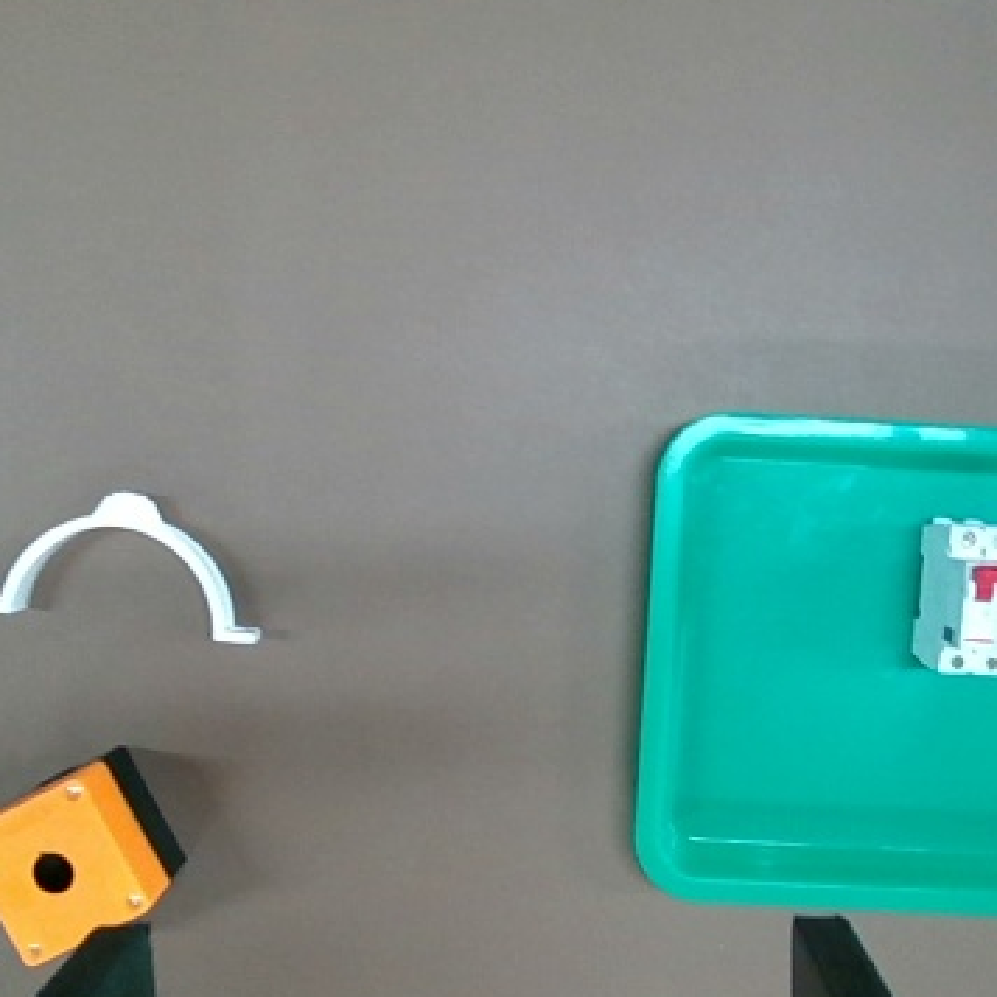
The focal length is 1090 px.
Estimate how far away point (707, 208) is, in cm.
57.9
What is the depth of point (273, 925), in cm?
61.6
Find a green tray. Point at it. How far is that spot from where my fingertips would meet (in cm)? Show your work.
Where the fingertips would meet: pixel (473, 939), depth ~ 16.4 cm
Green tray: pixel (821, 771), depth ~ 61.0 cm
Ahead = object depth - fingertip depth = 61.0 - 16.4 = 44.6 cm
Right of the fingertips ~ 16.7 cm
Down from the fingertips ~ 6.8 cm
Distance = sqrt(ahead**2 + right**2 + down**2) = sqrt(44.6**2 + 16.7**2 + 6.8**2) = 48.1 cm
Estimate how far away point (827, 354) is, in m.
0.59
